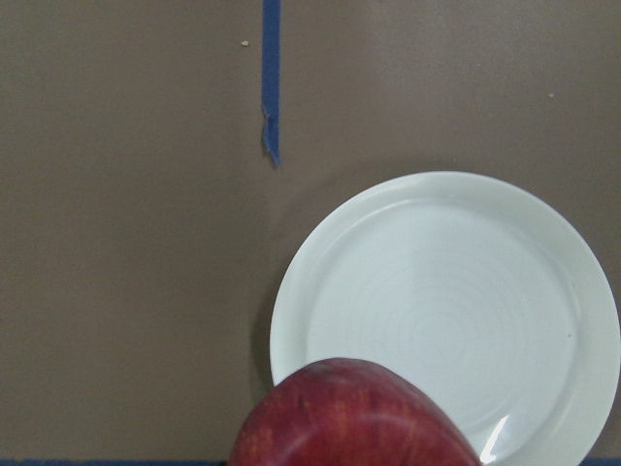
Does pixel (375, 265) fall at a range of less than 500 millimeters from the camera? Reply YES or NO.
=> YES
Tell me the distance between the camera and pixel (235, 364). (in millimetres)
=> 247 millimeters
Please tell me the depth of pixel (343, 65) as seen from the camera. (in millimetres)
=> 255 millimeters
